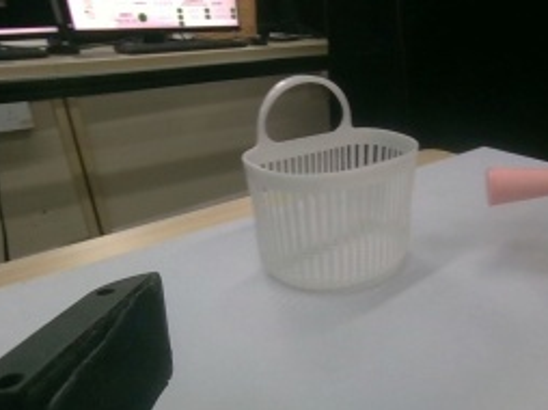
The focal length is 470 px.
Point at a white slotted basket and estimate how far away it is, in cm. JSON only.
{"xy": [331, 180], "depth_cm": 29.9}
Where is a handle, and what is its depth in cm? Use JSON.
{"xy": [298, 80], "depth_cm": 35.2}
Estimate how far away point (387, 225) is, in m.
0.342
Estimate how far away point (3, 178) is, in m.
1.206
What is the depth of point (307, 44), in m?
1.659
